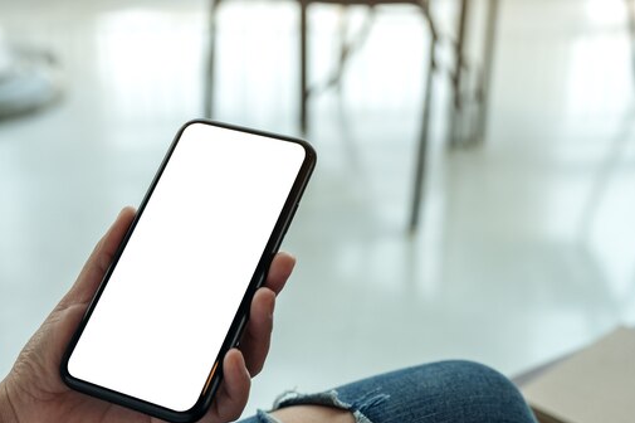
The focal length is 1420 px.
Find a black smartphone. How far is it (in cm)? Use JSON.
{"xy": [189, 271], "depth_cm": 72.7}
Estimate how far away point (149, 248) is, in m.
0.74
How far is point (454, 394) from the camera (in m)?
0.73
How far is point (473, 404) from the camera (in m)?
0.73
